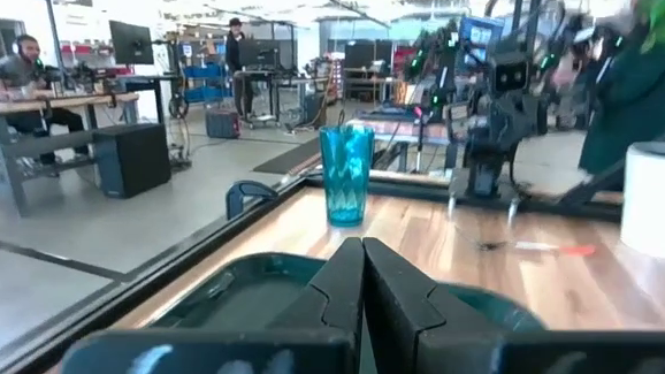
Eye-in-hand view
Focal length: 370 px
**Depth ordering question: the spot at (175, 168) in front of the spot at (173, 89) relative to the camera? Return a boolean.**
true

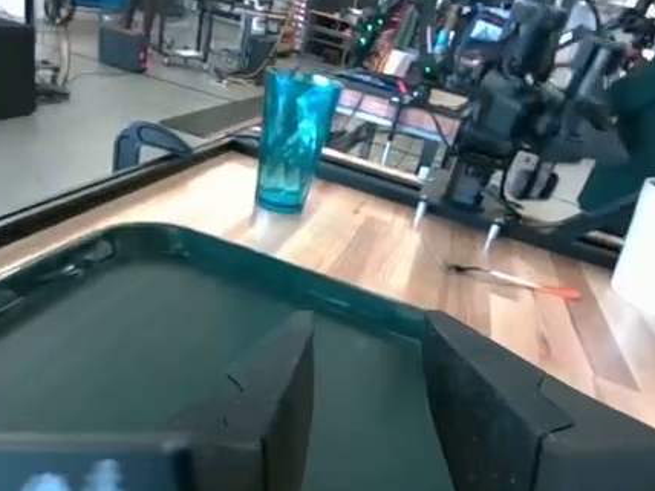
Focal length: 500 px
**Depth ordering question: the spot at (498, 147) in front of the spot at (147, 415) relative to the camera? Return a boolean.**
false

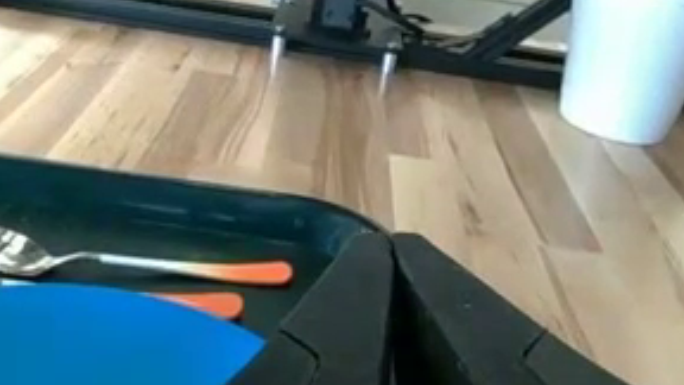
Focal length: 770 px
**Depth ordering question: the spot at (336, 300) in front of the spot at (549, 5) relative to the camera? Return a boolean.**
true

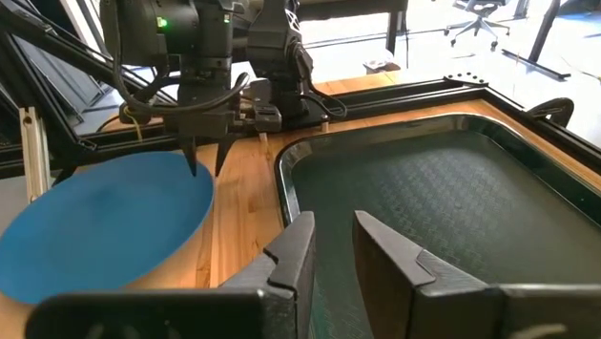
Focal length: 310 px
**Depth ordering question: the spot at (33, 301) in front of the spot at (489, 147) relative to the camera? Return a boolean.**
true

